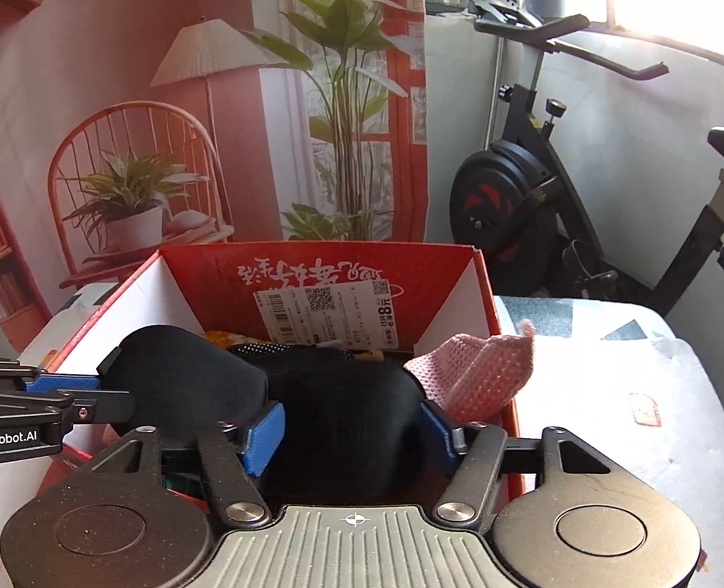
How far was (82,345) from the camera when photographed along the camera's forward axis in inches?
8.56

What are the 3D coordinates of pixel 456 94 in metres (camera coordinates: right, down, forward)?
(0.338, -0.716, 1.102)

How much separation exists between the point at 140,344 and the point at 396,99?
76.6 centimetres

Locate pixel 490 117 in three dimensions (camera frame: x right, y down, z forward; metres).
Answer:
(0.485, -0.674, 1.173)

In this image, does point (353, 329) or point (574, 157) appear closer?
point (353, 329)

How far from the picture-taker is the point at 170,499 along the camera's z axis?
0.051m

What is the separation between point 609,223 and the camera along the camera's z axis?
89.0 cm

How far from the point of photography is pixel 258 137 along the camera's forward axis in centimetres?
69.2

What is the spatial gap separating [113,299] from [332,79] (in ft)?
2.114

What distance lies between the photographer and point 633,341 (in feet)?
1.154

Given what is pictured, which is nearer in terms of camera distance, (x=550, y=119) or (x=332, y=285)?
(x=332, y=285)

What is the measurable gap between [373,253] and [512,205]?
31.43 inches

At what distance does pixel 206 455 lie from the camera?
0.236 feet

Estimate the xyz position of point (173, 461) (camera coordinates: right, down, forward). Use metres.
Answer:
(-0.047, 0.041, 0.073)

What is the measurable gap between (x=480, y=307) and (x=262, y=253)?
190 millimetres

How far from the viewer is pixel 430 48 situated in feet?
3.230

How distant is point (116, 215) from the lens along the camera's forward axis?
25.22 inches

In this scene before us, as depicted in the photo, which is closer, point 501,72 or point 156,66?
point 156,66

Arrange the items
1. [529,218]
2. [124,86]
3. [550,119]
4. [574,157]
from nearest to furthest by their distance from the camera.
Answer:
[124,86]
[550,119]
[529,218]
[574,157]

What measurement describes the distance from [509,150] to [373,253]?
81.0 centimetres

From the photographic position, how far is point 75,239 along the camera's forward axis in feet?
2.030

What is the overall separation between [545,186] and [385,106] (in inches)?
17.25

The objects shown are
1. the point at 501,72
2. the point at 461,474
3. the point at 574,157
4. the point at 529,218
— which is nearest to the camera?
the point at 461,474
